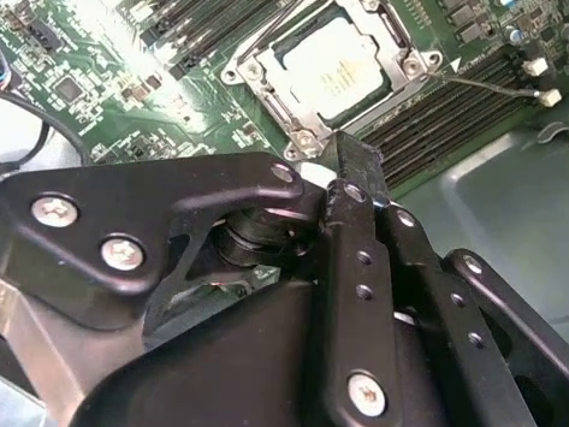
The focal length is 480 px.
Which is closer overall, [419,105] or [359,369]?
[359,369]

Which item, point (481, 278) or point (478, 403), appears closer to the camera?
point (478, 403)

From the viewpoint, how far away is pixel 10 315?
78mm

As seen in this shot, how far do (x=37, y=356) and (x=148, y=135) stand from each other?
0.691 ft

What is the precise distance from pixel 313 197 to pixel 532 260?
124 mm

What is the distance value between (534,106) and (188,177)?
223mm

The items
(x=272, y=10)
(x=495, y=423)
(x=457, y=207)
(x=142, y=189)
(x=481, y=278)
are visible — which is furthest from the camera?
(x=457, y=207)

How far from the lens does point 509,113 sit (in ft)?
0.859

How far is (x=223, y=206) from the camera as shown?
0.338 ft

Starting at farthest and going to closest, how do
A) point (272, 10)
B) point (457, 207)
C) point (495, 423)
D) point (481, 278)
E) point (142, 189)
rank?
point (457, 207) → point (272, 10) → point (481, 278) → point (142, 189) → point (495, 423)

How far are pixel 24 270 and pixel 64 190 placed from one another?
1.5 centimetres

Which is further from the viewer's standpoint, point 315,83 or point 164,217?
point 315,83

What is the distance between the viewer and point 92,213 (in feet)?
0.263

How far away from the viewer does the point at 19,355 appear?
0.078m

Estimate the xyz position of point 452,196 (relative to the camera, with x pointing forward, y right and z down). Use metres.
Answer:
(0.263, 0.095, -0.009)

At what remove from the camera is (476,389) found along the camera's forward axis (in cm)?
7.5

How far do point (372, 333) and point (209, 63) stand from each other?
20.6cm

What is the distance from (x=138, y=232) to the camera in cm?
8.1

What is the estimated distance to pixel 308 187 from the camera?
13.1 cm

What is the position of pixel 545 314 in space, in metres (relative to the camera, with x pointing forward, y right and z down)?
(0.176, 0.099, 0.039)

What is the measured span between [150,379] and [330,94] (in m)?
0.208

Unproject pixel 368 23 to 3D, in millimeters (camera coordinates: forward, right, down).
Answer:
(232, 42, -96)

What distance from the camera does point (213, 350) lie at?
7.3 centimetres
